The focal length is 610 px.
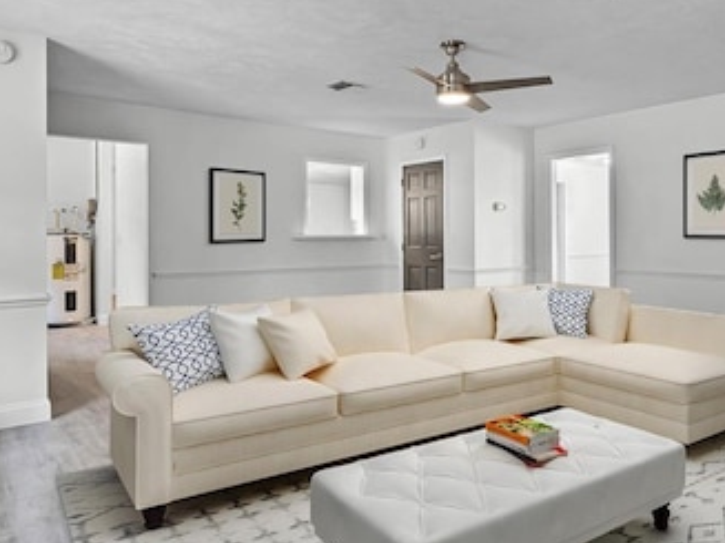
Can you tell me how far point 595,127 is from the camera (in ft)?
20.6

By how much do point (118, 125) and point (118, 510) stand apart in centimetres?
417

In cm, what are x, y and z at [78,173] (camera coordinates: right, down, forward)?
(-393, -142, 936)

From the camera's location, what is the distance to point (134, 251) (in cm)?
782

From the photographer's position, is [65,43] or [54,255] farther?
[54,255]

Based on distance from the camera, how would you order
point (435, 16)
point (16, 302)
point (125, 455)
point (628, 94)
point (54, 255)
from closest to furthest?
point (125, 455)
point (435, 16)
point (16, 302)
point (628, 94)
point (54, 255)

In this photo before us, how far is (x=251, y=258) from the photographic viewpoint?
6986 mm

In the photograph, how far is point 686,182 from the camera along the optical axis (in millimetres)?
5432

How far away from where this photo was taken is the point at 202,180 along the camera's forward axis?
21.8 ft

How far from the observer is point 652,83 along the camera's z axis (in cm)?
476

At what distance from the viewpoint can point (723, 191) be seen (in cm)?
513

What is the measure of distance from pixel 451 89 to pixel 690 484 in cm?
247

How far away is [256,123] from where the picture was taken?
689cm

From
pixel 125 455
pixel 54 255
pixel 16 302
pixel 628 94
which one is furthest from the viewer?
pixel 54 255

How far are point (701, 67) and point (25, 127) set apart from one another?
4.70 m

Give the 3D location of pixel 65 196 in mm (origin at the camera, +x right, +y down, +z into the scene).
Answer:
(-4072, -1092, 9305)

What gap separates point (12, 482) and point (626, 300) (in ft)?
12.2

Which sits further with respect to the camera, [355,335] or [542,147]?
[542,147]

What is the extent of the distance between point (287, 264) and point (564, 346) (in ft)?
13.0

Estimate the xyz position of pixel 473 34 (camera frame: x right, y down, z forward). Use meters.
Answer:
(0.71, -1.50, 3.74)

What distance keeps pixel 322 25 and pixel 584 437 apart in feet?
9.13

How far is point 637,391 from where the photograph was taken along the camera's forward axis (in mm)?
3318
